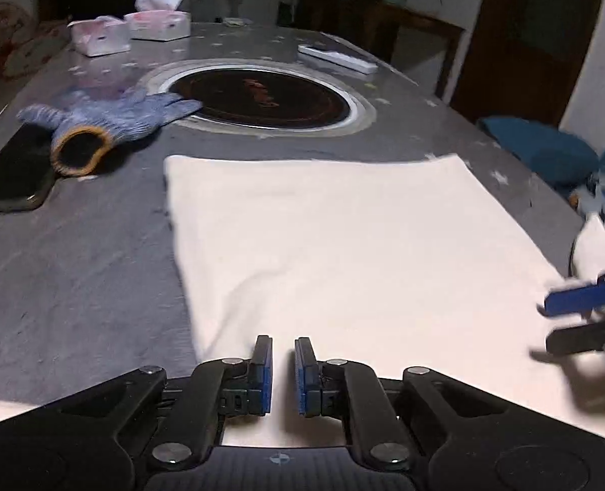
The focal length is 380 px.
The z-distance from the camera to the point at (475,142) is 18.8in.
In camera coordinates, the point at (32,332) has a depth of 5.9in.
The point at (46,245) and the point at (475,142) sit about 20.3in from each other.
